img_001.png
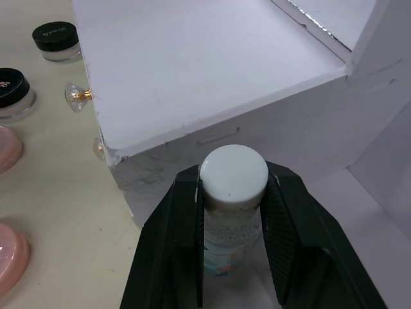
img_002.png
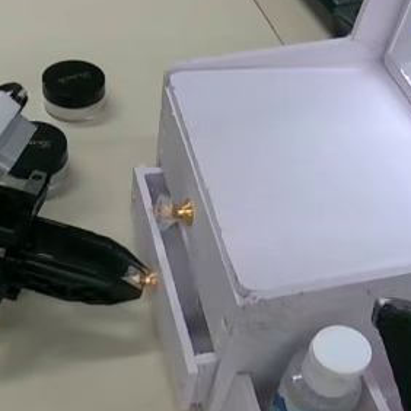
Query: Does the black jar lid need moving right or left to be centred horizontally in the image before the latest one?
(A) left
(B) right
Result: B
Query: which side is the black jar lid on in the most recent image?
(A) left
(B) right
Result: A
